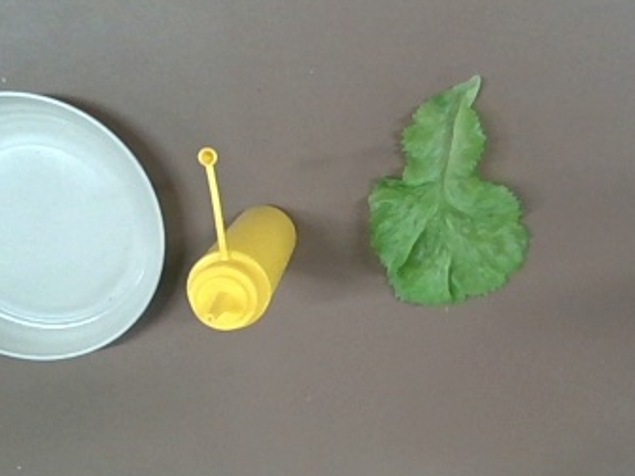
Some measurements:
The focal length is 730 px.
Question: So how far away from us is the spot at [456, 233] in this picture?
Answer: 52.8 cm

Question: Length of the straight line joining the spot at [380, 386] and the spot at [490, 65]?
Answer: 26.3 cm

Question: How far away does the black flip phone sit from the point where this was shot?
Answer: not in frame

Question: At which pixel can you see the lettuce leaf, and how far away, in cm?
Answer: [446, 199], 51.9 cm

